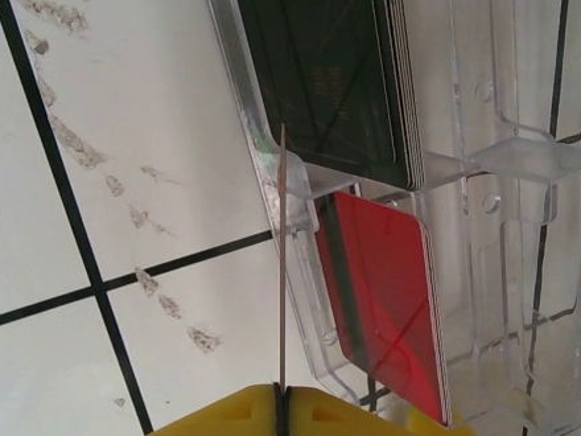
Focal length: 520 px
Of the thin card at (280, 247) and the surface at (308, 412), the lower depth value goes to the surface at (308, 412).
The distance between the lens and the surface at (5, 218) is 0.154m.
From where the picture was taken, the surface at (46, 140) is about 0.151m away.
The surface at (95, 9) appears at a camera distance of 0.145m.
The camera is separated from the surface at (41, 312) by 0.169m.
